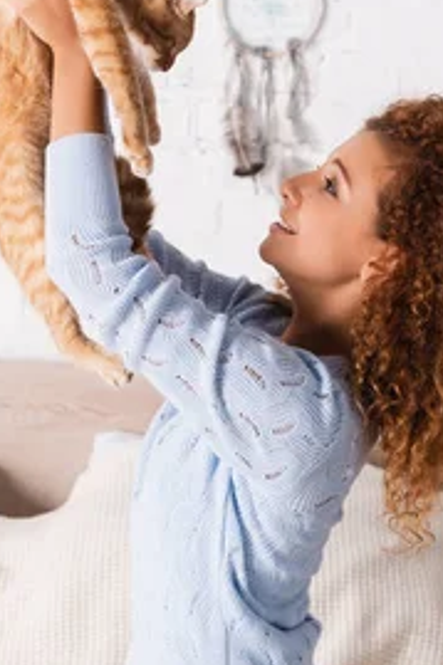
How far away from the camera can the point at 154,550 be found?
1530 mm

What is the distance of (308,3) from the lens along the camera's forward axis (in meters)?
2.64

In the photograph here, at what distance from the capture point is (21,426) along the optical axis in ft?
8.91

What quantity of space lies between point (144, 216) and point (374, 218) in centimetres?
20

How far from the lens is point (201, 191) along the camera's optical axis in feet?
8.87

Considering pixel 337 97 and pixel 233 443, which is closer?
pixel 233 443

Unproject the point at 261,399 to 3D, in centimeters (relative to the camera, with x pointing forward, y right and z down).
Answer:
(140, 3, 5)

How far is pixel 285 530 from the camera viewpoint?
4.78ft

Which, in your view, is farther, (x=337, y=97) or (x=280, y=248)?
(x=337, y=97)

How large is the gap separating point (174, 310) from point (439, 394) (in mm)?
284

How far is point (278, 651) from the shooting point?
4.96 ft

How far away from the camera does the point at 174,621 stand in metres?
1.50

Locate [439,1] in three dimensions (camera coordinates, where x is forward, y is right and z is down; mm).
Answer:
(2649, 332, -507)

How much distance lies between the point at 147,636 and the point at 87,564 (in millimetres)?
708

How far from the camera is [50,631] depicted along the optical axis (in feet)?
7.05

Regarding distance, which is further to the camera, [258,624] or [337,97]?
[337,97]

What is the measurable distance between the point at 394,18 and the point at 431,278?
127 centimetres

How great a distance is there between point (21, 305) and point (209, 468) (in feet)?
4.14

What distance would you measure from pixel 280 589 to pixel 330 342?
0.23 meters

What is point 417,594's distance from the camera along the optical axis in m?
2.20

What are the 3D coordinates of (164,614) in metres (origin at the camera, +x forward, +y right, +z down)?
(1.51, -0.05, 0.25)
